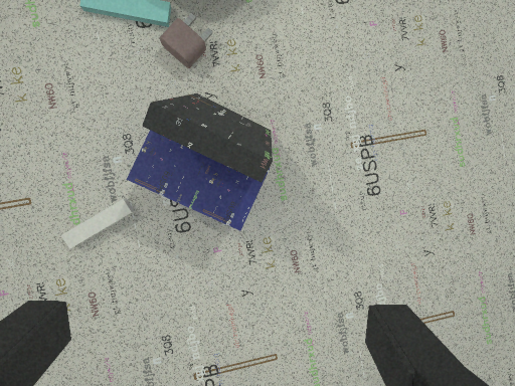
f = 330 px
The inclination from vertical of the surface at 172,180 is 90°.
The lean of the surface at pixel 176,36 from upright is 90°.
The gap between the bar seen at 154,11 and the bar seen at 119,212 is 18.6 cm.
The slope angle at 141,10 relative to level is 0°.
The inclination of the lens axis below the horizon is 83°.
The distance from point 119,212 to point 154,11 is 20.9 cm.
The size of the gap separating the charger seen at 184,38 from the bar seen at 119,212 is 15.2 cm.
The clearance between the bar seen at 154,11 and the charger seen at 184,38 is 0.8 cm.
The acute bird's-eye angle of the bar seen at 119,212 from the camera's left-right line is 31°.
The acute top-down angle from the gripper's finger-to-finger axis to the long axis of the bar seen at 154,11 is 7°.
